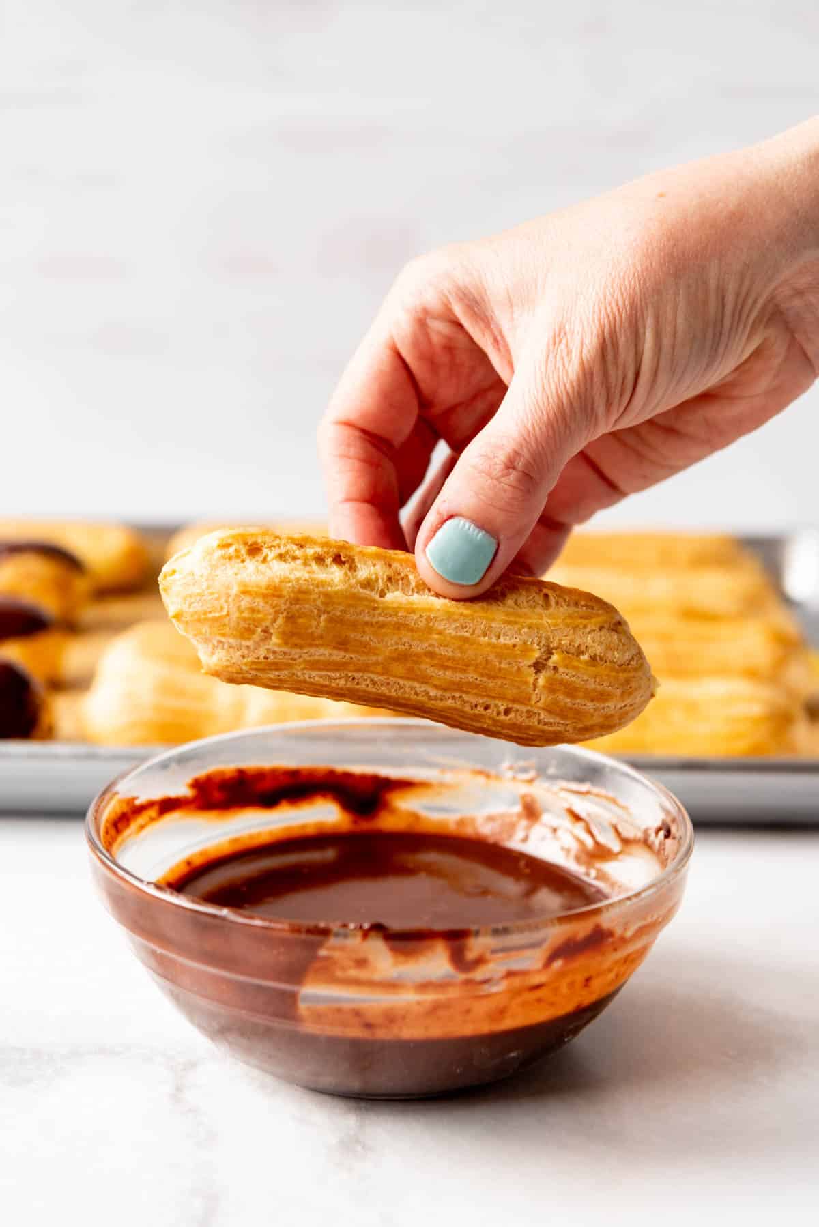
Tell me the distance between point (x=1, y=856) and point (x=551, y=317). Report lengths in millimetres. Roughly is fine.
around 282 mm
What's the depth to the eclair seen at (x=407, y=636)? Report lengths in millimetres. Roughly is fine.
around 513 mm
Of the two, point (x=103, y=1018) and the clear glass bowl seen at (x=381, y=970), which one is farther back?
point (x=103, y=1018)
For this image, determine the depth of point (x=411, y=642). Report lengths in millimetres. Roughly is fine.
around 514 mm
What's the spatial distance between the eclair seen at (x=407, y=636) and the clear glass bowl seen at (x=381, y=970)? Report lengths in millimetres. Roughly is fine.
around 85 mm
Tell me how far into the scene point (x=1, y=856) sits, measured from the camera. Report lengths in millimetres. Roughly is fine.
around 700 mm
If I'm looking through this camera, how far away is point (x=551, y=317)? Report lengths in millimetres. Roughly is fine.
around 564 mm
